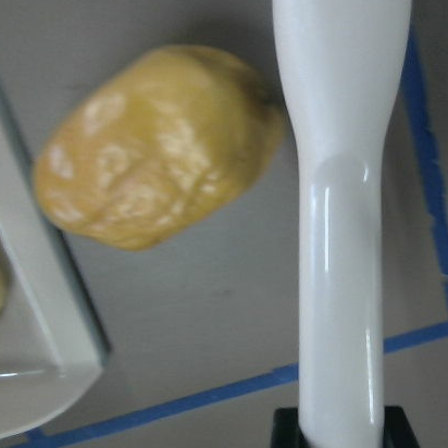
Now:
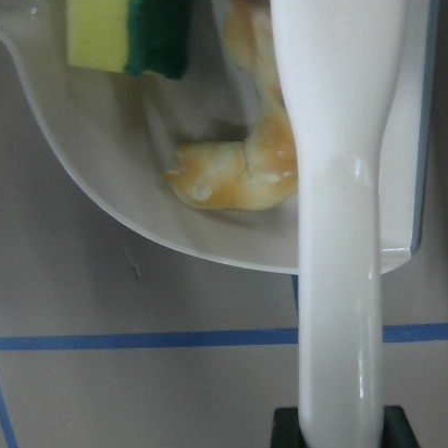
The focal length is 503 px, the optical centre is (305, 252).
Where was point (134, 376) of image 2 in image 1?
out of view
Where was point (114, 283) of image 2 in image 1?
out of view
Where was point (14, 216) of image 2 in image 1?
out of view
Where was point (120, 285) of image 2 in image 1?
out of view
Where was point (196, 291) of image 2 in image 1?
out of view
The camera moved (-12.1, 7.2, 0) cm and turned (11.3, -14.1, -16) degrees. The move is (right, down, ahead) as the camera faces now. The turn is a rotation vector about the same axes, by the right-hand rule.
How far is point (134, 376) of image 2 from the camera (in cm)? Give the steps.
Same point in image 1: out of view, so can't triangulate
Estimated depth ≈ 33.4 cm
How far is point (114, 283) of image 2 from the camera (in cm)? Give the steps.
Same point in image 1: out of view, so can't triangulate
Estimated depth ≈ 31.8 cm
